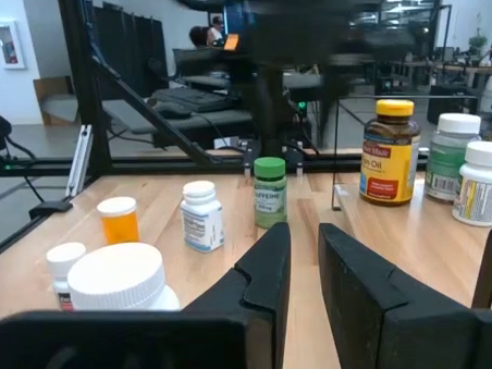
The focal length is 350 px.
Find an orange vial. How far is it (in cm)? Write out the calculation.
Location: (115, 209)
Endpoints: (103, 222), (136, 218)
Size in pixels = √((136 − 103)² + (222 − 218)²) = 33 px
Physical size ≈ 3.8 cm
Depth = focal length × physical size ÷ size in pixels = 350 × 3.8 ÷ 33 = 40.3 cm
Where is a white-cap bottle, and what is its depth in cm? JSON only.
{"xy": [64, 254], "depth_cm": 33.0}
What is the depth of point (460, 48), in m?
4.33
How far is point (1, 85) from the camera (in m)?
4.30
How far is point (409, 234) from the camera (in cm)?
40.7
